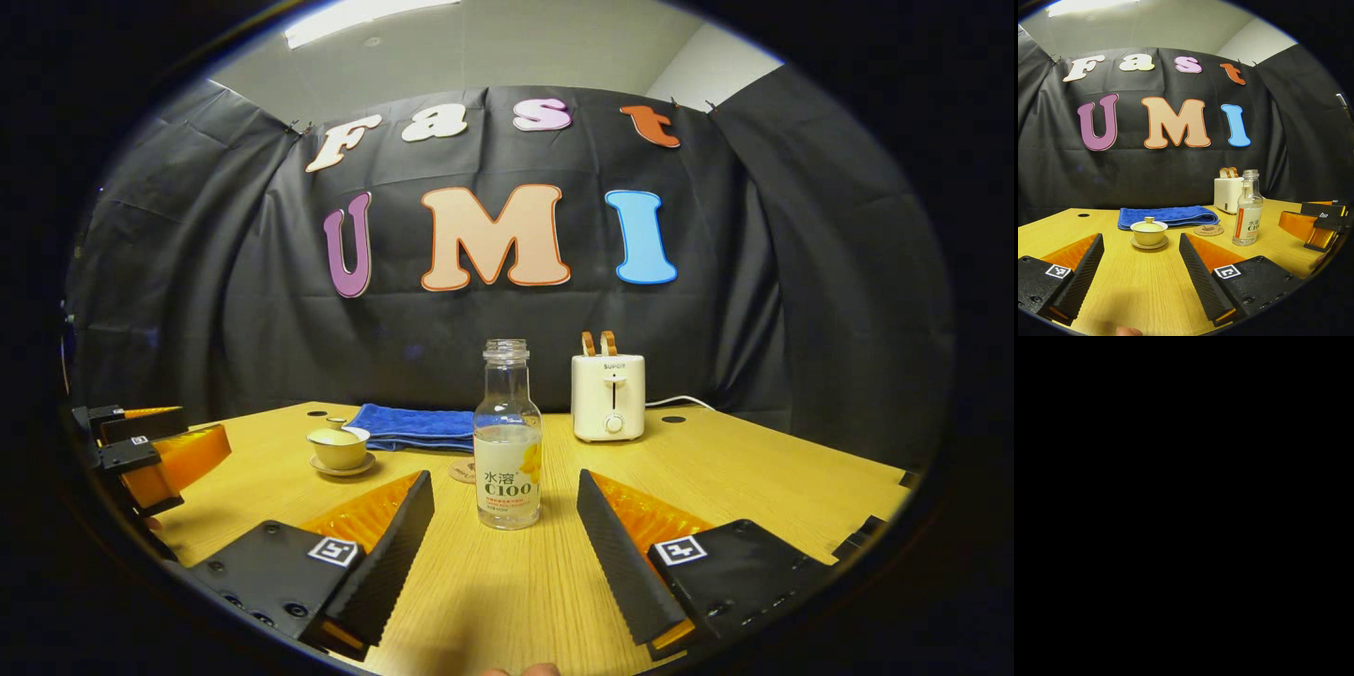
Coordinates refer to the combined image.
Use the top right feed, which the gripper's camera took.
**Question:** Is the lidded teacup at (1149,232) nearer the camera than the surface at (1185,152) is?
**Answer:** Yes

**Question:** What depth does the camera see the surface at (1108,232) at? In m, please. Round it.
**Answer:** 0.36 m

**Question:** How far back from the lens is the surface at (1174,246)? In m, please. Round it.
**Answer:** 0.30 m

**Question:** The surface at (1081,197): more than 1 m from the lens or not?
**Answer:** No

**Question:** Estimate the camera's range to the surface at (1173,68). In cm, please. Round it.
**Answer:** 76 cm

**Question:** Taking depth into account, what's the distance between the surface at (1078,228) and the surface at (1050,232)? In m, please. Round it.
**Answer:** 0.10 m

